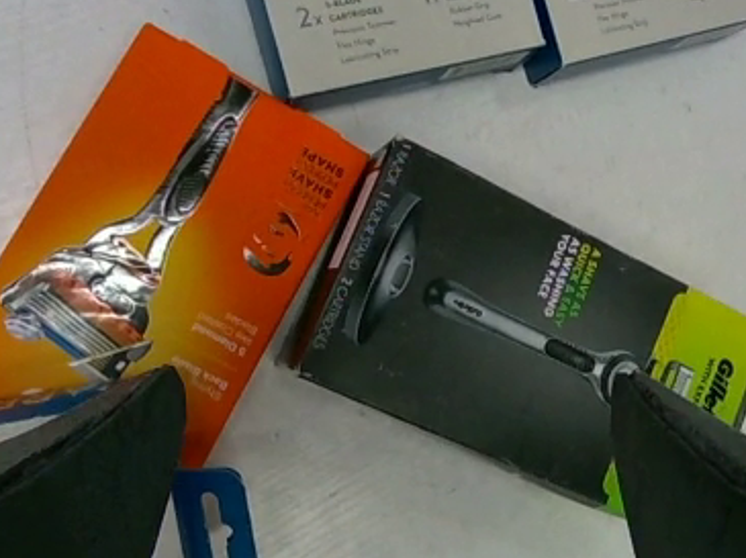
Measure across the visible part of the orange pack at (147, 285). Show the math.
Physical size: about 9.7 cm
Edges: (27, 214), (261, 352)
Size in pixels = sqrt((261 - 27)^2 + (352 - 214)^2) = 272 px
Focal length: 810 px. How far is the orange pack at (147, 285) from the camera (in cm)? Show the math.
Depth = focal length * physical size / size in pixels = 810 * 9.7 / 272 = 28.9 cm
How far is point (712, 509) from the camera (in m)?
0.10
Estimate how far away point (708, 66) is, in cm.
40.4
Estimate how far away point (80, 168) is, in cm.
29.2
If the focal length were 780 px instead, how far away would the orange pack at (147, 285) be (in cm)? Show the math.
Depth = focal length * physical size / size in pixels = 780 * 9.7 / 272 = 27.8 cm
